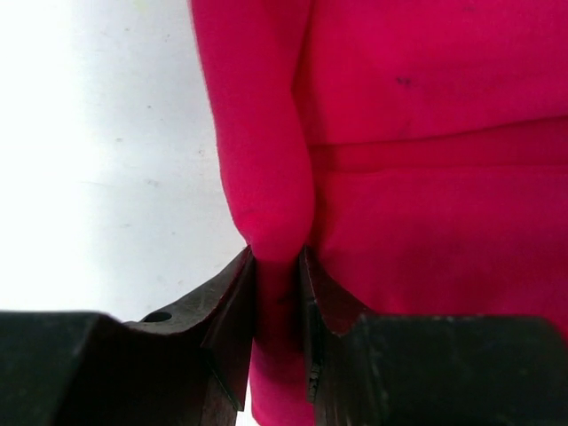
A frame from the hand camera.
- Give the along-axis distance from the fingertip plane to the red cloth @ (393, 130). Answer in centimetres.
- About 2.0 cm.
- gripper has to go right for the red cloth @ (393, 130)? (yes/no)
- yes
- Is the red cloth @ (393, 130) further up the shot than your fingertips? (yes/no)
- Yes.
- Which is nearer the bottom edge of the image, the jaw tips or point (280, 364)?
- Point (280, 364).
